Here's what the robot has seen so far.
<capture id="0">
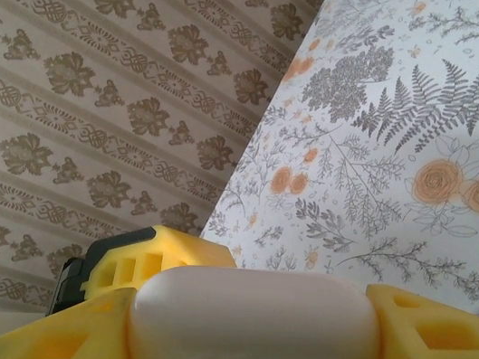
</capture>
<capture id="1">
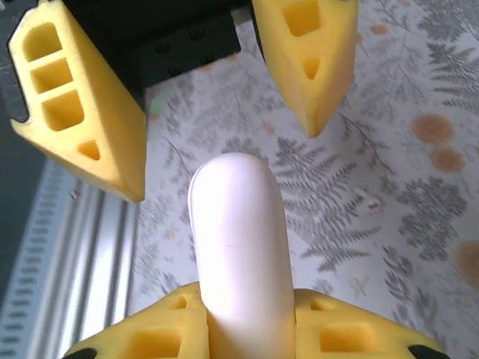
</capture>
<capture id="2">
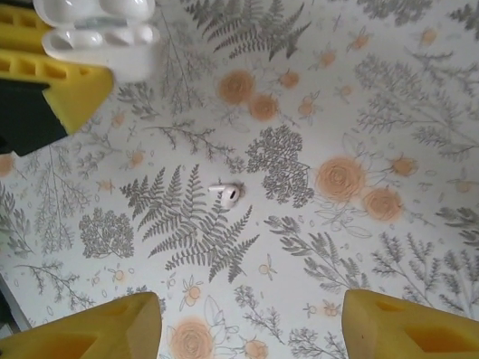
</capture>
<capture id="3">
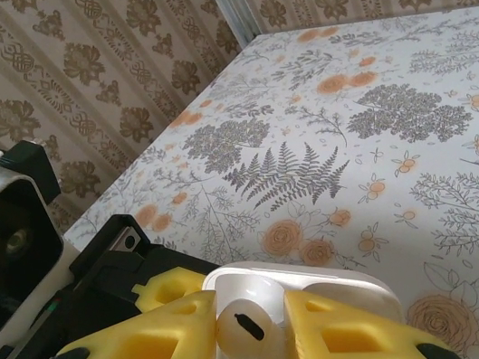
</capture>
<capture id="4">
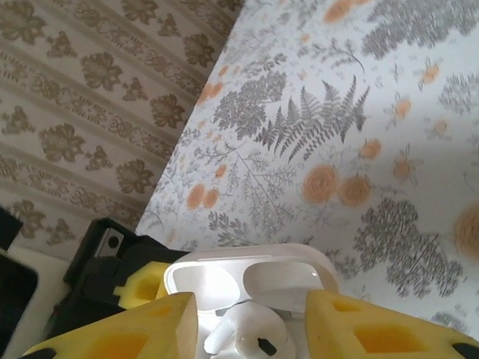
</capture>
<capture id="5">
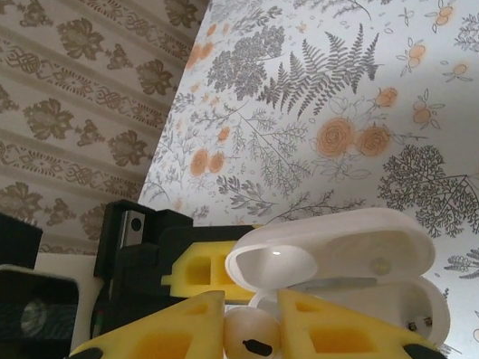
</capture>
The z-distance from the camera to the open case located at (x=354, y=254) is 9.9 centimetres.
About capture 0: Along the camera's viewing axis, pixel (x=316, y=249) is 36.5 centimetres out.
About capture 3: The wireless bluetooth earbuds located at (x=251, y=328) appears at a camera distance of 8.6 centimetres.
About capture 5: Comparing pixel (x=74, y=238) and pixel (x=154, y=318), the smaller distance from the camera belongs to pixel (x=154, y=318).
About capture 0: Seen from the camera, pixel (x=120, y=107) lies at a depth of 58.5 centimetres.
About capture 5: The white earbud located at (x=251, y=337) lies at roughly 8.4 centimetres from the camera.
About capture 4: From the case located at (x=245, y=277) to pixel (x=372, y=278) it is 18.0 centimetres.
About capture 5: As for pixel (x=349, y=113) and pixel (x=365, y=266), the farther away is pixel (x=349, y=113).
